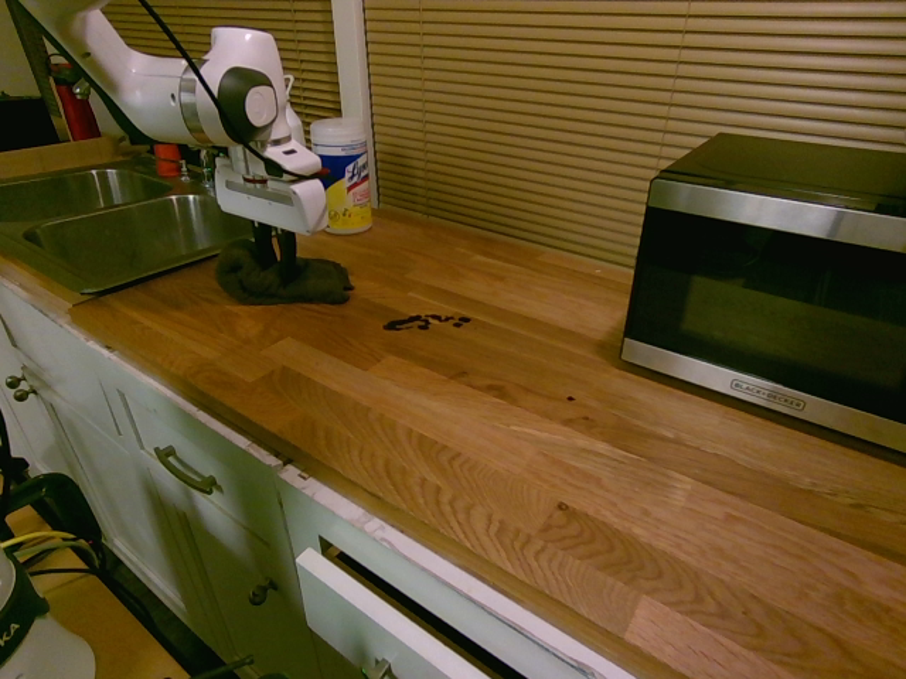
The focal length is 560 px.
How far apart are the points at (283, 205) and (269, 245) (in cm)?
10.2
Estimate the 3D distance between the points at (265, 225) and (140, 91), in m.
0.245
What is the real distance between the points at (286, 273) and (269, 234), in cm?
6.5
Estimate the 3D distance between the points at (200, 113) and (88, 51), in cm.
11.1
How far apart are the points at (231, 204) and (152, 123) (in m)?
0.201
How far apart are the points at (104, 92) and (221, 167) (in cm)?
20.5
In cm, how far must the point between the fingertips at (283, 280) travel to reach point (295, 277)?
2.8
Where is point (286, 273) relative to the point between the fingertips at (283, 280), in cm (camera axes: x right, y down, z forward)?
1.3, -0.8, -3.0
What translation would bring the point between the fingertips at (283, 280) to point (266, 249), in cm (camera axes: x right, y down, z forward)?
-1.8, -4.5, -2.5
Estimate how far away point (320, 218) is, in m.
0.765
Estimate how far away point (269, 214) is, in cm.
79.6
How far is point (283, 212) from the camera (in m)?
0.778
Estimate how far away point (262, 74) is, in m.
0.660
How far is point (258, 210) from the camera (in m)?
0.807
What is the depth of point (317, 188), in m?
0.754
